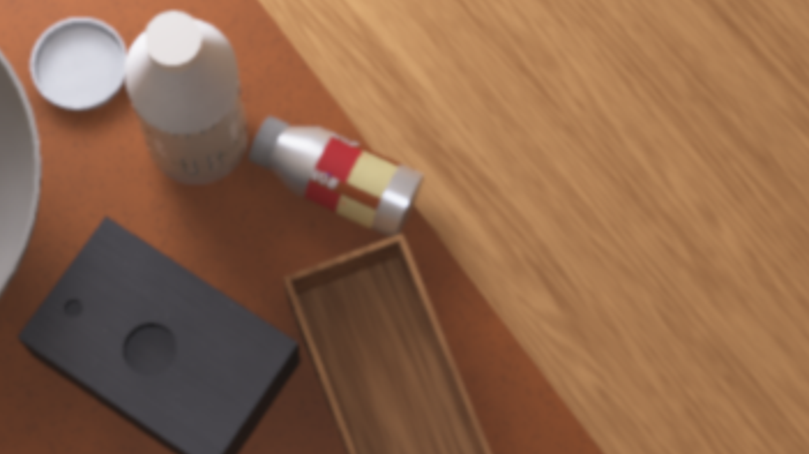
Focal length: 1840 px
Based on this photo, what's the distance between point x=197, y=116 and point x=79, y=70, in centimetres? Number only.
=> 16
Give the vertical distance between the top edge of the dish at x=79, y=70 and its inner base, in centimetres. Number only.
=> 1
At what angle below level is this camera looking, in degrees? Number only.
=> 75
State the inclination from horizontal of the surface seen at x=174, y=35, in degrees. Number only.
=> 0
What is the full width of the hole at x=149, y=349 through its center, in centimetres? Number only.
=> 3
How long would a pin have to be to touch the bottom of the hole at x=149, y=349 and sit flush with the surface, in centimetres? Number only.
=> 1
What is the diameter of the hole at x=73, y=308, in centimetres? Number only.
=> 1
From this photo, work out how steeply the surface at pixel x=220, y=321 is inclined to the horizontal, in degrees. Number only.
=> 0
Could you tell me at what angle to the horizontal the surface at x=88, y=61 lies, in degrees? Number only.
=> 0
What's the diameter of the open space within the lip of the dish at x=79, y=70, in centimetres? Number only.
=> 6
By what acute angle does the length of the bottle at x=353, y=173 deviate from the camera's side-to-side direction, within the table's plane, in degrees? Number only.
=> 25
